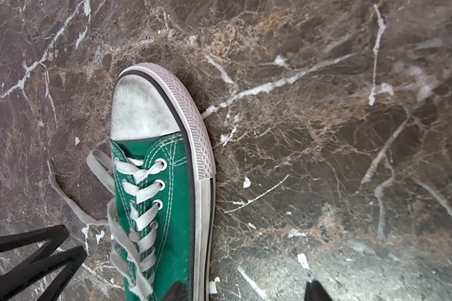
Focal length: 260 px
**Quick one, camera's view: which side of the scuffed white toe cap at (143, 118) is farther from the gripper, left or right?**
left

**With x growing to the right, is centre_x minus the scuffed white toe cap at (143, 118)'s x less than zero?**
no

